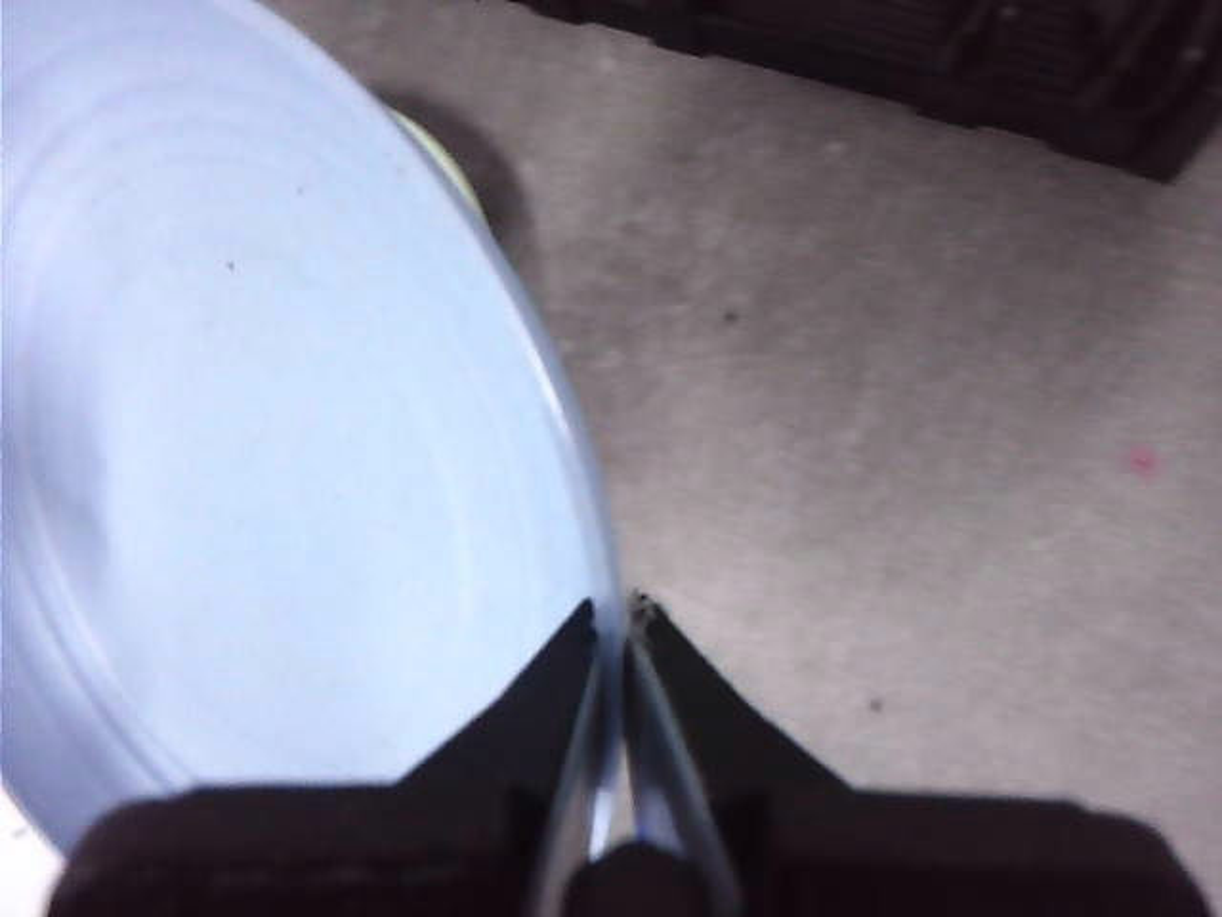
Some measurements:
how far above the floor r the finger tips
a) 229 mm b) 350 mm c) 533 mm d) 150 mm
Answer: a)
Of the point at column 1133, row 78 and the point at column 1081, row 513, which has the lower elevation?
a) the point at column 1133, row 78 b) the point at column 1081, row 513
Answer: b)
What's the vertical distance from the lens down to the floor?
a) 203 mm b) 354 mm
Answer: b)
